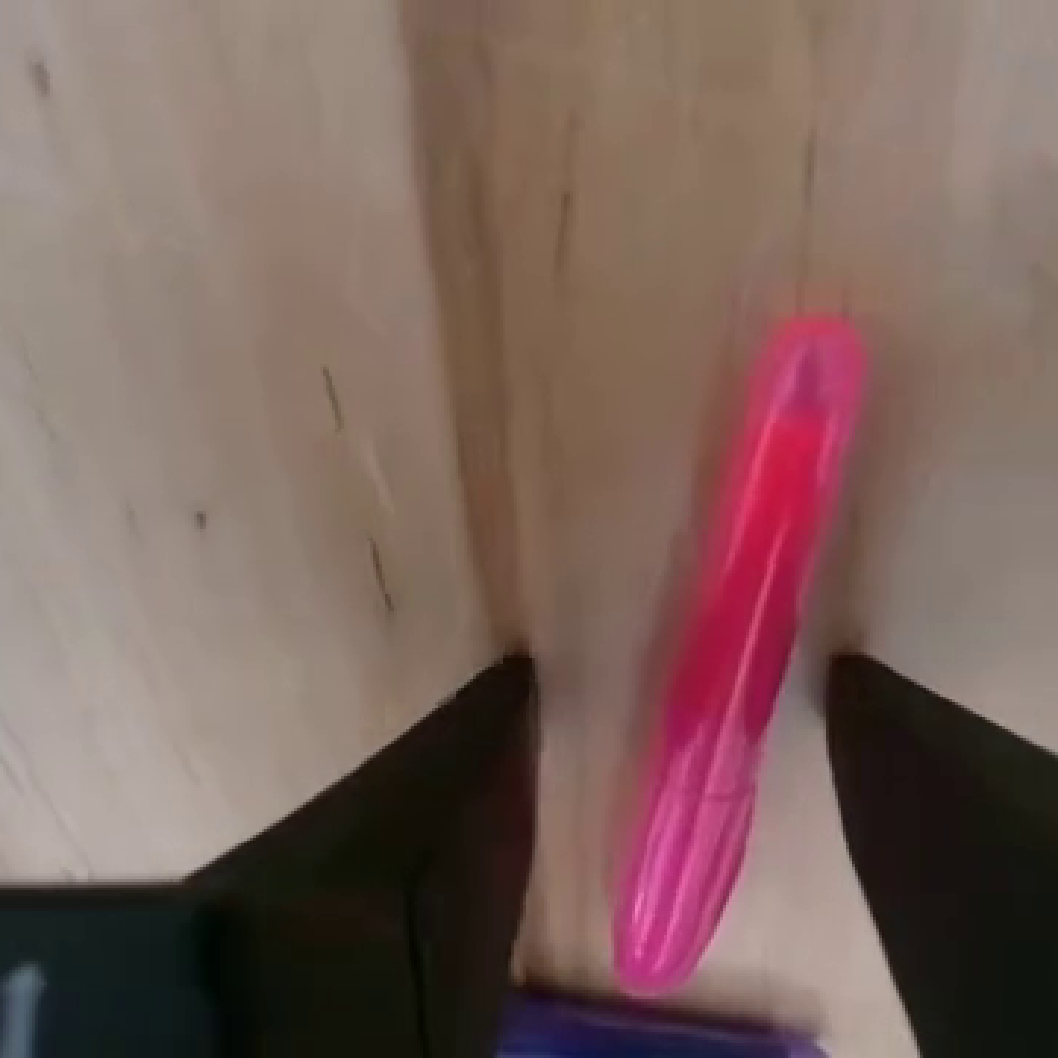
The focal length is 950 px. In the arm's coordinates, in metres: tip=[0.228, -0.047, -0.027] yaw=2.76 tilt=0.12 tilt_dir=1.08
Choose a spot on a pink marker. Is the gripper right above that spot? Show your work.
Pink marker: pixel (742, 630)
Where the gripper would land: (692, 703)
Error right in the image ≈ 0.004 m
Error up in the image ≈ 0.016 m
Image right, in the arm's axes = (cos(yaw), sin(yaw)) = (cos(2.76), sin(2.76)) = (-0.928, 0.372)
Image up, in the arm's axes = (-sin(yaw), cos(yaw)) = (-0.372, -0.928)
Move = error right × image right + error up × image up = 0.004 × (-0.928, 0.372) + 0.016 × (-0.372, -0.928) = (-0.010, -0.013) m
Goal = tip + move = (0.228, -0.047) + (-0.010, -0.013) = (0.218, -0.060) m
Length of the move = √((-0.010)² + (-0.013)²) = 0.016 m
Lined up (within 0.02 m)? 0.016 < 0.02, so yes
